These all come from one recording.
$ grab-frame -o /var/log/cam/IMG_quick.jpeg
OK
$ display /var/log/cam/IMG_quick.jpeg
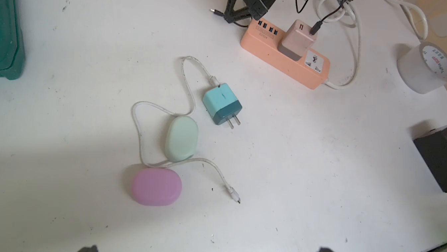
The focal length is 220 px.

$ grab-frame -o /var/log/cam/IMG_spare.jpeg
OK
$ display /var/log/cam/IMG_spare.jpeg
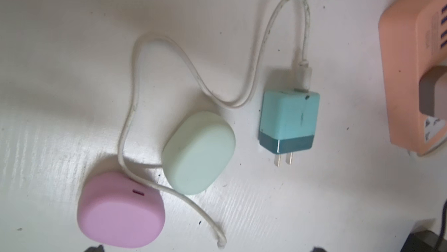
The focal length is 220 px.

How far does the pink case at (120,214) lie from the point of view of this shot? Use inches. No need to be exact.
approx. 6 in
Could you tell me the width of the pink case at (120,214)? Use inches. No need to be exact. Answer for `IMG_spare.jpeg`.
approx. 2 in
